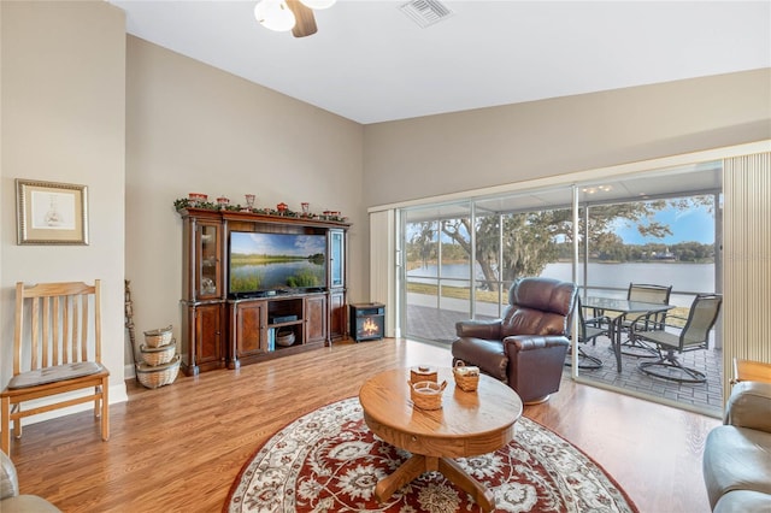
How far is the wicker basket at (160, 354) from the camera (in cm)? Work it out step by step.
Endpoints: (140, 356), (176, 348)
True span ≈ 37.1 cm
Apparent span = √((176 - 140)² + (356 - 348)²) = 37 px
Focal length ≈ 320 px
Depth = focal length · true span / apparent span = 320 · 37.1 / 37 = 320.9 cm
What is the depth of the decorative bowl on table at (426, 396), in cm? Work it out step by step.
Endpoints: (410, 386), (446, 386)
True span ≈ 20.0 cm
Apparent span = 446 - 410 = 36 px
Depth = focal length · true span / apparent span = 320 · 20.0 / 36 = 177.8 cm
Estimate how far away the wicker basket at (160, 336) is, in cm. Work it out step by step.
Endpoints: (144, 340), (173, 334)
True span ≈ 29.9 cm
Apparent span = √((173 - 144)² + (340 - 334)²) = 30 px
Depth = focal length · true span / apparent span = 320 · 29.9 / 30 = 318.9 cm
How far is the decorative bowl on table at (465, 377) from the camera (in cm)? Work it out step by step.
Endpoints: (463, 361), (463, 391)
True span ≈ 18.7 cm
Apparent span = 391 - 361 = 30 px
Depth = focal length · true span / apparent span = 320 · 18.7 / 30 = 199.5 cm
